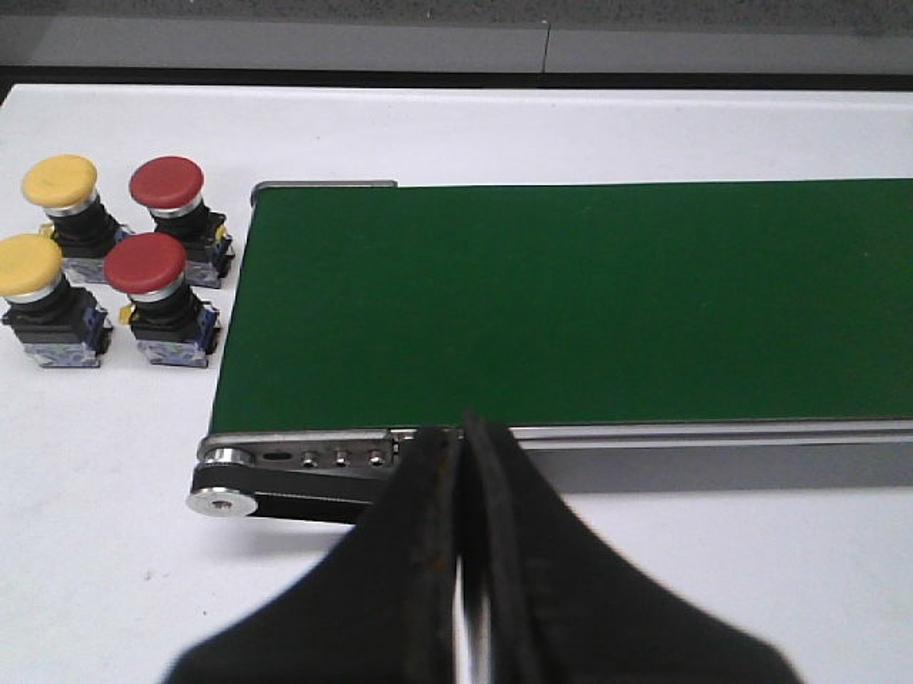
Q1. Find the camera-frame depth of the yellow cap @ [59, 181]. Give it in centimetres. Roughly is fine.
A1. 38

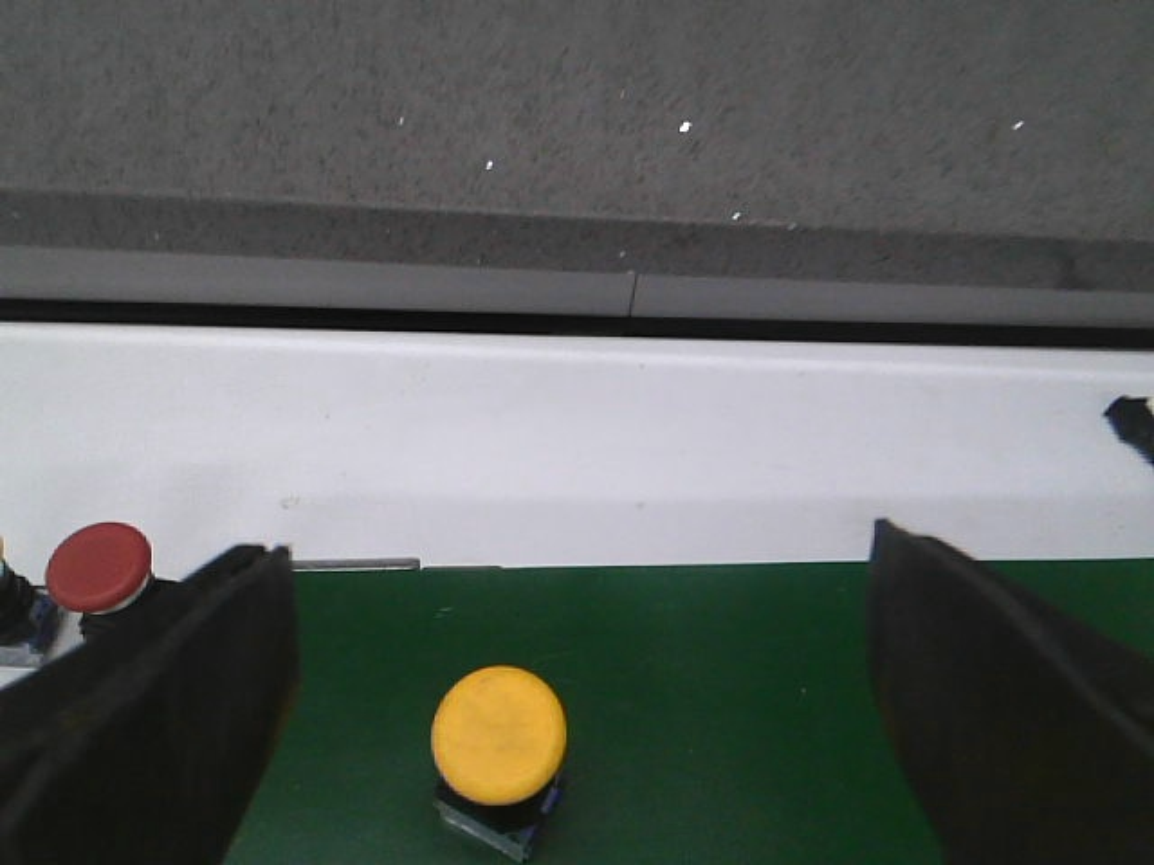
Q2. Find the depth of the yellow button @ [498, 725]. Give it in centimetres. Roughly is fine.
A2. 26

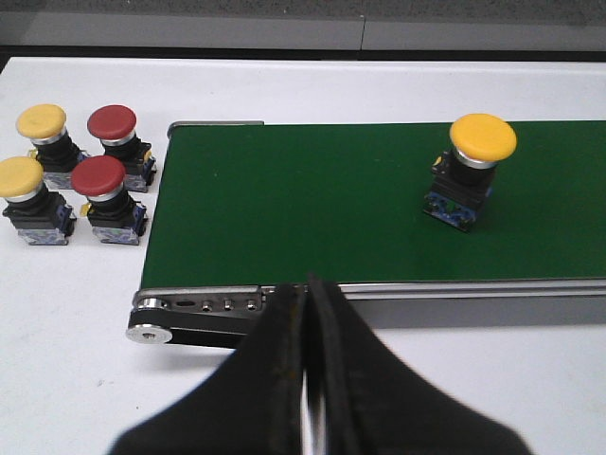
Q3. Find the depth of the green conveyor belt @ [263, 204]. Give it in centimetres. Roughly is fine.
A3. 34

